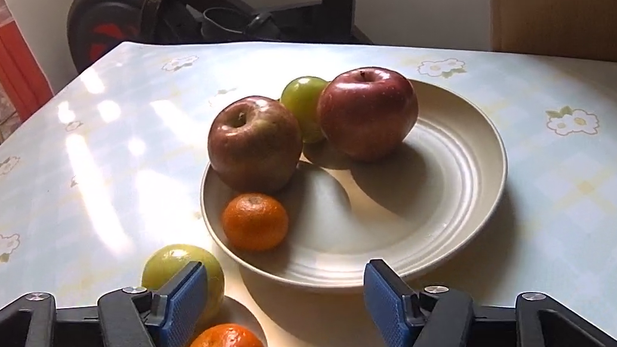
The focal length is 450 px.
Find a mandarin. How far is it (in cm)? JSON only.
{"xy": [255, 222], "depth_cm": 25.6}
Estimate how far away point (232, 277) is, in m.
0.27
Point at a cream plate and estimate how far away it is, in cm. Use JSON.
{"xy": [473, 159], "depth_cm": 28.0}
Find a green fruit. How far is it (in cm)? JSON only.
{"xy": [303, 97], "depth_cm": 32.3}
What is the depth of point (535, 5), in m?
0.40
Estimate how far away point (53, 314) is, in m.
0.08
